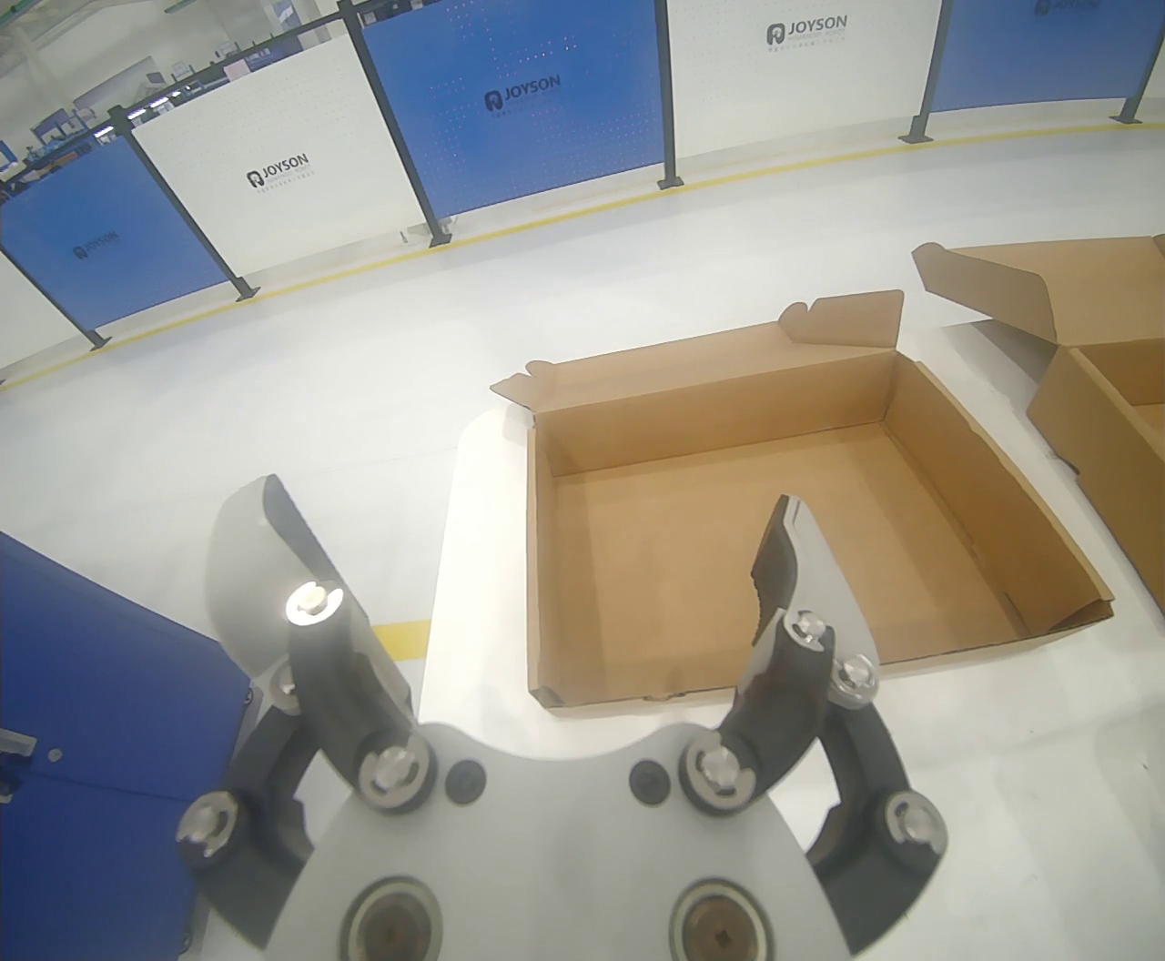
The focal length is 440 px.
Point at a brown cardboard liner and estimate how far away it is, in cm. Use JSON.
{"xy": [653, 491], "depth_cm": 38.6}
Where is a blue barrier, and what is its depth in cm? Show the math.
Position in the image: (511, 98)
Endpoints: (397, 120), (657, 55)
Size in the image = √((657 − 397)² + (120 − 55)²) = 268 px
Actual size ≈ 143.9 cm
Depth = focal length × actual size / size in the image = 440 × 143.9 / 268 = 236.3 cm
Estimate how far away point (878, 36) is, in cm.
202.1
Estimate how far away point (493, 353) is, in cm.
191.0
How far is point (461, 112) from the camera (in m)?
2.305
